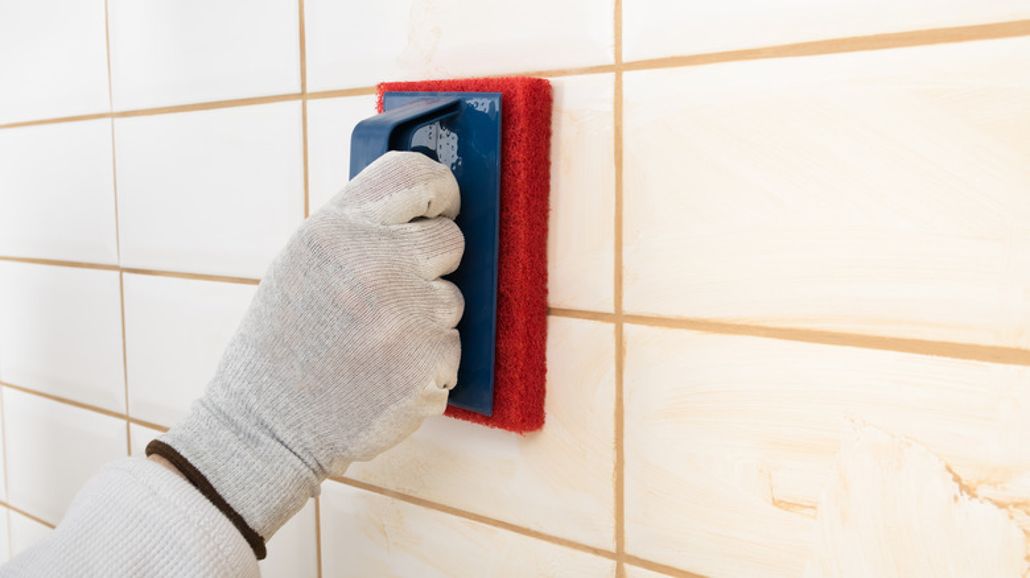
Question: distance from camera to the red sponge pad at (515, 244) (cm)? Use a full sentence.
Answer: The camera sees the red sponge pad at (515, 244) at a depth of 41.1 cm.

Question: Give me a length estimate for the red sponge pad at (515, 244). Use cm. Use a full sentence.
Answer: The object referred to as the red sponge pad at (515, 244) is roughly 14.5 cm long.

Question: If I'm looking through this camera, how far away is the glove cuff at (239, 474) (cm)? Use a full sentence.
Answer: The camera sees the glove cuff at (239, 474) at a depth of 38.8 cm.

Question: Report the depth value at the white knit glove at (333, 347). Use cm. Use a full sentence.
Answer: The distance between the lens and the white knit glove at (333, 347) is 37.9 cm.

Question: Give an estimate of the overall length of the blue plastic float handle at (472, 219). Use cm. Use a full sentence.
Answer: The estimated length of the blue plastic float handle at (472, 219) is 13.4 cm.

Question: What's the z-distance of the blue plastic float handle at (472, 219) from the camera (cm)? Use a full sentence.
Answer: Relative to the camera, the blue plastic float handle at (472, 219) sits at a depth of 41.7 cm.

